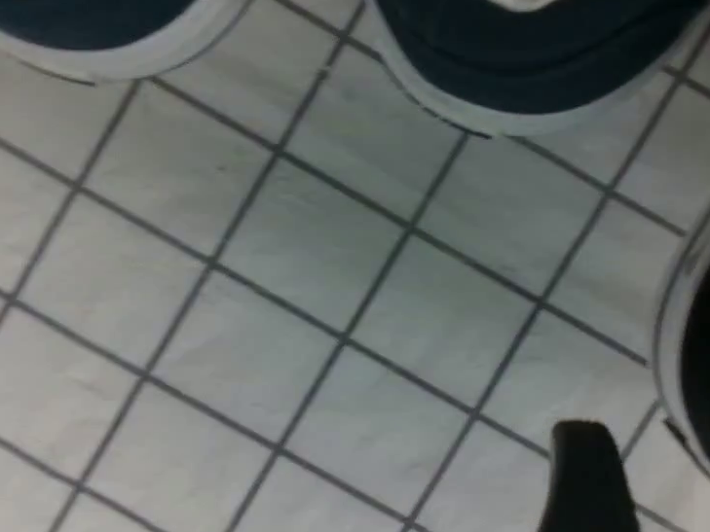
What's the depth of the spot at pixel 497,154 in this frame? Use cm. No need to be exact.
29 centimeters, roughly.
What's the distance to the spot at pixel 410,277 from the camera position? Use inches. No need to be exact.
It's about 12 inches away.
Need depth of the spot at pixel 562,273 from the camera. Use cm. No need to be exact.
Approximately 29 centimeters.
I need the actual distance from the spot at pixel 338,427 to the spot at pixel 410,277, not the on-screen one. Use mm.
roughly 57 millimeters
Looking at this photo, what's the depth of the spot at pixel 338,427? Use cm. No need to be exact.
30 centimeters or so.
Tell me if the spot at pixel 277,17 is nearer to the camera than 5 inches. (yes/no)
No
